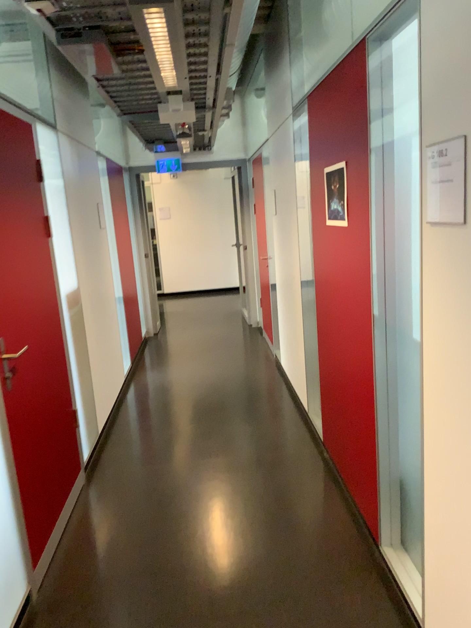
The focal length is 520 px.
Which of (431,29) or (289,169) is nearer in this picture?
(431,29)

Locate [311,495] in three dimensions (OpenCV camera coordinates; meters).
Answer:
(0.42, 1.03, 2.85)

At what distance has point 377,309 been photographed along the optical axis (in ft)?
6.86

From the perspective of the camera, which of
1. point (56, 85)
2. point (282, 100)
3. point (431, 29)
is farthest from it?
point (282, 100)

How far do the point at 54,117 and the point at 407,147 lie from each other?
7.97 ft

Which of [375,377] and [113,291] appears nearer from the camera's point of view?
[375,377]

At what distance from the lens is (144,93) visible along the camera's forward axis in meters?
3.22

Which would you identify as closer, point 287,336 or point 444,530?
point 444,530

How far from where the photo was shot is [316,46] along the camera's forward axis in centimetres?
339

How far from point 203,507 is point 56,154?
7.55 feet

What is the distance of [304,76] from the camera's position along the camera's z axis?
139 inches

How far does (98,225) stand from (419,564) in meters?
3.36

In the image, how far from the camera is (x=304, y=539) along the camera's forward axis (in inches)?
97.7

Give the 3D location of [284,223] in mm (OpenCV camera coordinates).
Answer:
(407, -682, 4234)

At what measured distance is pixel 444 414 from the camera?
153cm

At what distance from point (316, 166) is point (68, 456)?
2.10 meters

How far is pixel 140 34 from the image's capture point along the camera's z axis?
2.17m

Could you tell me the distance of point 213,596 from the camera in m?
2.17

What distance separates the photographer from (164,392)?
4.66 metres

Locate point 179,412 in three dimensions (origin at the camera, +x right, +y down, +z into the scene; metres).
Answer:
(-0.45, 0.84, 4.19)

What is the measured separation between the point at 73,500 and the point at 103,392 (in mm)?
1109

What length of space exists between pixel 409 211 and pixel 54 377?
1984 millimetres

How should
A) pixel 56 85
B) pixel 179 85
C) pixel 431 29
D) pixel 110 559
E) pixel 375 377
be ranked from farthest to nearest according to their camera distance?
pixel 56 85 → pixel 179 85 → pixel 110 559 → pixel 375 377 → pixel 431 29
